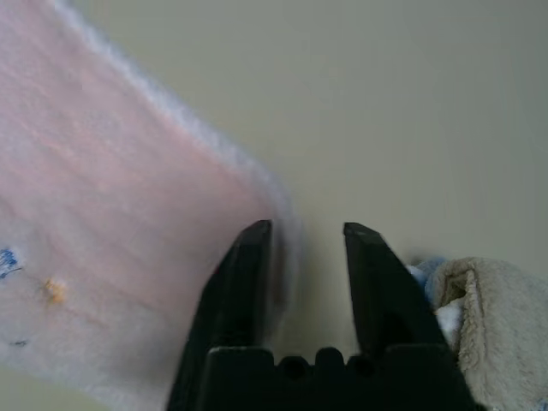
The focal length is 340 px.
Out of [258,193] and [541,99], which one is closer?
[258,193]

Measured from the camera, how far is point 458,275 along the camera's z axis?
0.15 m

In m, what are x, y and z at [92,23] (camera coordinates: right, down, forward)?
(-0.078, -0.082, 0.150)

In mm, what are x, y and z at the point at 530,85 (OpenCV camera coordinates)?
(271, -126, 342)

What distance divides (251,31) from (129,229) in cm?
12.9

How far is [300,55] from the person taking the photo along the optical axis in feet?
0.67

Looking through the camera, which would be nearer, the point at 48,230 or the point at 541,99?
the point at 48,230

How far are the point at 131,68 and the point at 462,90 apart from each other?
26.1cm

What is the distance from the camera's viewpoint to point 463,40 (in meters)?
0.30

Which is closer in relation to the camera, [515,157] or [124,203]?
[124,203]

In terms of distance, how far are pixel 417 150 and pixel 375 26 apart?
0.10m

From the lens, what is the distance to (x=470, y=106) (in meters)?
0.28

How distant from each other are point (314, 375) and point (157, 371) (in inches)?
3.66

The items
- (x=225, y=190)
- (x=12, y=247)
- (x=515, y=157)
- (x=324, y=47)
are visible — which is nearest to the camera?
(x=12, y=247)

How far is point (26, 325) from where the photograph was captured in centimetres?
11.6

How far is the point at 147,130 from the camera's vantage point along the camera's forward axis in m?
0.15

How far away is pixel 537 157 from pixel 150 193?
0.35 meters

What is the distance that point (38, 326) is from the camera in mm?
118

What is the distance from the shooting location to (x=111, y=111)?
14.5 cm

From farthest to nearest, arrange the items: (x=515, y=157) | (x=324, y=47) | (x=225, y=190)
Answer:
(x=515, y=157), (x=324, y=47), (x=225, y=190)

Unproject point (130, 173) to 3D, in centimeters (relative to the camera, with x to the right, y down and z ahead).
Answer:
(-5.8, -1.4, 14.4)

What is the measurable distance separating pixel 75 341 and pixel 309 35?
0.20 m

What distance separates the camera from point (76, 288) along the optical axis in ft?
0.41
